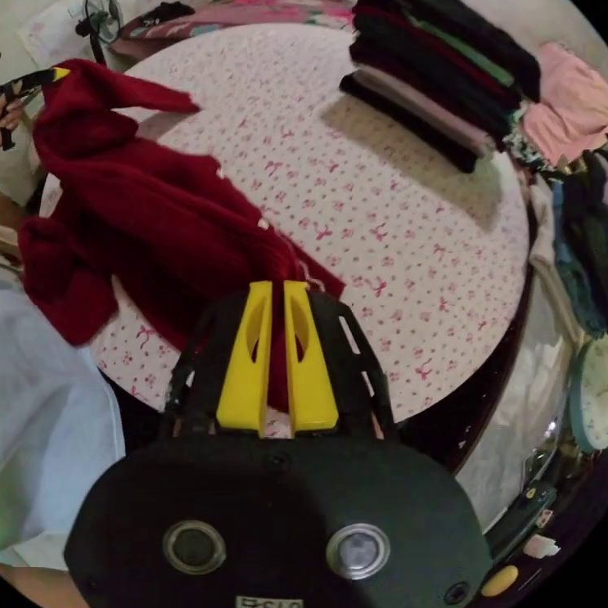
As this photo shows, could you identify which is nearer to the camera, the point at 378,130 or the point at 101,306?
the point at 101,306

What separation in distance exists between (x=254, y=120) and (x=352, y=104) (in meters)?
0.238

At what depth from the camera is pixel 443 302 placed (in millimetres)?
351

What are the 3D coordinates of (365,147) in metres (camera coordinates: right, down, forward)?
(0.130, -0.302, 0.383)

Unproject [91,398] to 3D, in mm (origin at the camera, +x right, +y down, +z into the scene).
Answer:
(-301, 146, 226)

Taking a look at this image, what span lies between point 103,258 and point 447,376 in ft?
1.922

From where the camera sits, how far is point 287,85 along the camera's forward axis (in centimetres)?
39.8

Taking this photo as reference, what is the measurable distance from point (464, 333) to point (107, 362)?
58.6 cm

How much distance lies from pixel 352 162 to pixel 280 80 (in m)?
0.323

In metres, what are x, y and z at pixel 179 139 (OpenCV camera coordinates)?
(-0.242, -0.329, 0.341)

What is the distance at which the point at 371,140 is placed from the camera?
38.9cm

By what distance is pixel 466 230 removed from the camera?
0.383m

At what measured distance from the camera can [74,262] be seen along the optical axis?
0.850 ft

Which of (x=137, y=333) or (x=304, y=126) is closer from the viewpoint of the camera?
(x=137, y=333)

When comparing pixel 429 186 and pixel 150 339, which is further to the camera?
pixel 429 186

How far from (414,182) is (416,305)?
241 millimetres

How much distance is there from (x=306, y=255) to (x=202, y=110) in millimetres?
419

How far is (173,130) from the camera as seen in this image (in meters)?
0.344

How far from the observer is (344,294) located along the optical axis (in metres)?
0.330

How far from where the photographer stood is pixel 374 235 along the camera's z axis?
1.153ft

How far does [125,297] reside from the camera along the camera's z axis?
0.287 m
